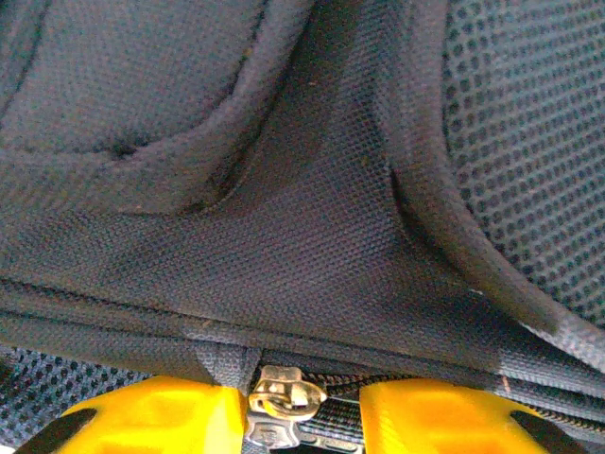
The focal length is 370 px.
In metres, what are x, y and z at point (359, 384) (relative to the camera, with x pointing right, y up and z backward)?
(0.012, -0.033, -0.078)

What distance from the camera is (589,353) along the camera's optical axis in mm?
60

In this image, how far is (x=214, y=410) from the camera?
66mm

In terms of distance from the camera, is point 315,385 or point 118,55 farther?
point 315,385

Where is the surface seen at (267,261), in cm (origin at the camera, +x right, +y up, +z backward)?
(-0.7, -0.6, -7.3)

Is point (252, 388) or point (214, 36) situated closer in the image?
point (214, 36)

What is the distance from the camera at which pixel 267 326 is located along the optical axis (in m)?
0.073

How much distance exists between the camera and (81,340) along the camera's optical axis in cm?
7.3

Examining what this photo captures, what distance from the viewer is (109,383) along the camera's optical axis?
0.084 m

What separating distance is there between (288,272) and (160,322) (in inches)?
1.06

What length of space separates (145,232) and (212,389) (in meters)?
0.033

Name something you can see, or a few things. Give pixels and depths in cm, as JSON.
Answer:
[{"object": "metal zipper slider", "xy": [282, 392], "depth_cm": 7.7}]

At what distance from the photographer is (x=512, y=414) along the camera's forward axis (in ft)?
0.205

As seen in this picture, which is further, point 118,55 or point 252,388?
point 252,388

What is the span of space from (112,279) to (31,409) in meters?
0.042

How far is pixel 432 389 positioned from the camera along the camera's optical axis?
72mm

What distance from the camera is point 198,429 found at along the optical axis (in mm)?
60

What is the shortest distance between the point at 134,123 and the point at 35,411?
0.242 ft
